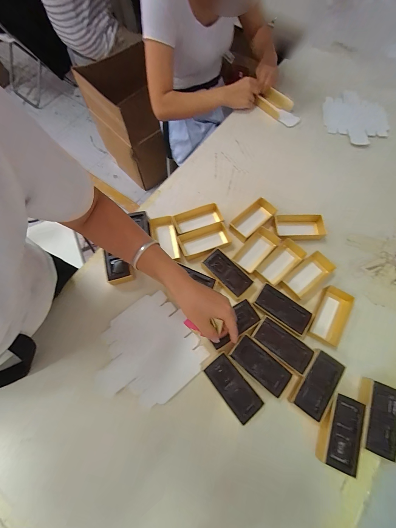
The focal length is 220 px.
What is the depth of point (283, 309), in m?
0.443
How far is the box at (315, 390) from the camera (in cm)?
40.8
